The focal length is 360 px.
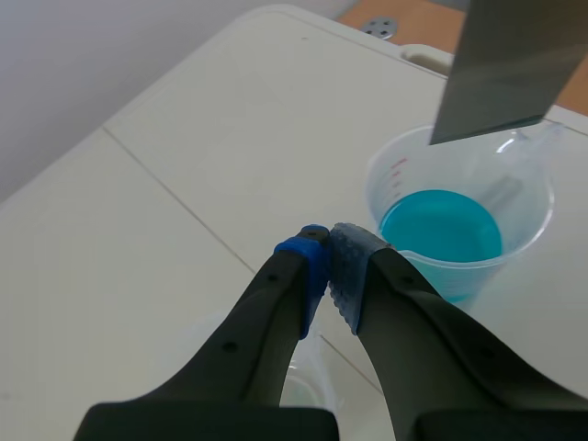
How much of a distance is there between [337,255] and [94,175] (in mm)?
366

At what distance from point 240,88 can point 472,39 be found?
343mm

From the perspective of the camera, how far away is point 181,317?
29.0 centimetres

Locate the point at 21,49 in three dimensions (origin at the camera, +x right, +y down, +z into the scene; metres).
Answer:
(-0.342, -0.222, 0.445)

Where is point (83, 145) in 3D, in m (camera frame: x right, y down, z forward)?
(-0.254, -0.097, 0.424)

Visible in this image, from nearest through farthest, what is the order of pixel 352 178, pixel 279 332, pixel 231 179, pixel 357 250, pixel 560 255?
pixel 279 332 < pixel 357 250 < pixel 560 255 < pixel 352 178 < pixel 231 179

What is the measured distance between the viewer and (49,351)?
0.300 meters

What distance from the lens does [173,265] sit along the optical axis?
1.035 feet

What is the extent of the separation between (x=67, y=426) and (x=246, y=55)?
1.357 feet

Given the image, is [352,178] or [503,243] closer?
[503,243]

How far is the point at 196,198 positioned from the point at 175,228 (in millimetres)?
34

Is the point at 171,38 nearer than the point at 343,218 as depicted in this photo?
No

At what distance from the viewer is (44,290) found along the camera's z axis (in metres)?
0.332

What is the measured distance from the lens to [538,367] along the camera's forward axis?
21.9cm

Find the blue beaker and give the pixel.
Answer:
(450, 230)

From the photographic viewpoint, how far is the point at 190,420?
1.76 inches

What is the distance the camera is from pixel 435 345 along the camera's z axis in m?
0.071

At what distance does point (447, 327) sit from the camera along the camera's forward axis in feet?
0.235
